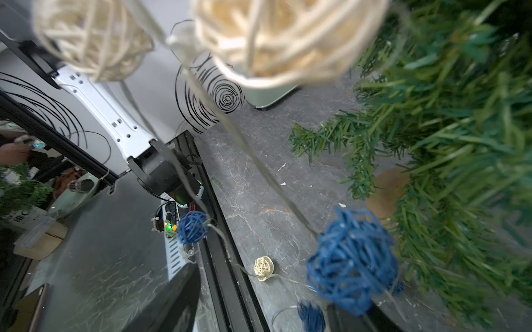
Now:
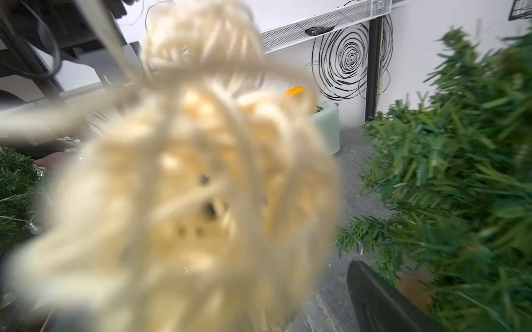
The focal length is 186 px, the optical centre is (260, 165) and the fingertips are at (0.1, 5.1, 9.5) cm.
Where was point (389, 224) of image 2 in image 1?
[362, 111]
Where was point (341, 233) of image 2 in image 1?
[309, 136]
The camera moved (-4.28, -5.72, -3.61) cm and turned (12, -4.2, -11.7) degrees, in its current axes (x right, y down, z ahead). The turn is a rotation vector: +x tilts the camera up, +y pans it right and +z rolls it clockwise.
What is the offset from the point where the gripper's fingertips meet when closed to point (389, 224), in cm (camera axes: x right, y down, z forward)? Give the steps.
Same point in image 1: (362, 111)
Lens distortion: small, but non-square pixels can throw off triangulation
Depth ≈ 22.8 cm
Right of the camera ≈ 15.9 cm
Down from the camera ≈ 6.8 cm
From the fingertips = (right, down, depth) - fingertips = (15.9, 6.8, 22.8) - (0.1, 5.1, 9.5) = (15.8, 1.7, 13.3) cm
Would closing now pinch that exact spot? no
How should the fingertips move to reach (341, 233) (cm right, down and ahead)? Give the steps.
Same point in image 1: (309, 136)
Lens distortion: small, but non-square pixels can throw off triangulation
Depth ≈ 23.7 cm
Right of the camera ≈ 10.3 cm
Down from the camera ≈ 8.2 cm
From the fingertips = (right, down, depth) - fingertips = (10.3, 8.2, 23.7) - (0.1, 5.1, 9.5) = (10.2, 3.1, 14.2) cm
Would closing now pinch that exact spot? no
